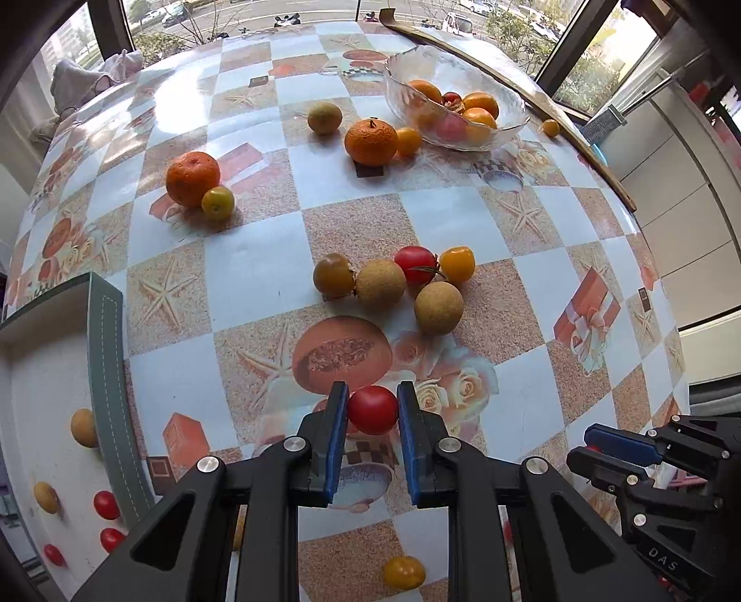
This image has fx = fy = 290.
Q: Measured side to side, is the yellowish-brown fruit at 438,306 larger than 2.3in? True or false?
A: False
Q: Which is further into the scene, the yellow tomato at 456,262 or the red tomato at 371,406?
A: The yellow tomato
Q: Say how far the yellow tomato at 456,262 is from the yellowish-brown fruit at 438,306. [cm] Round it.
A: 3cm
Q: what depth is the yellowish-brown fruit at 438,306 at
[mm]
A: 141mm
